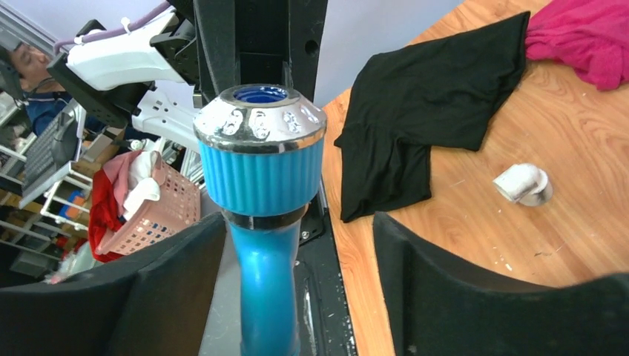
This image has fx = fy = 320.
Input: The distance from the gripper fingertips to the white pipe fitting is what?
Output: 30.0 cm
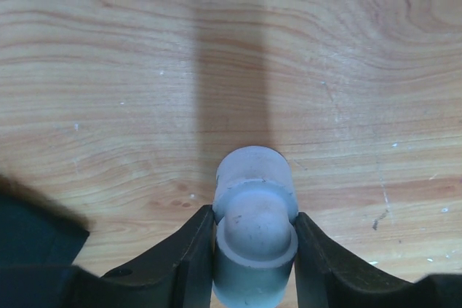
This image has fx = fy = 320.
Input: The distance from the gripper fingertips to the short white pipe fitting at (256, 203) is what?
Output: 2.7 cm
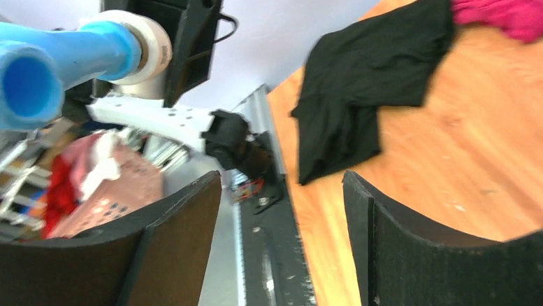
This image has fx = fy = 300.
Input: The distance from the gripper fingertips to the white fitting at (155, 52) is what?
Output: 9.2 cm
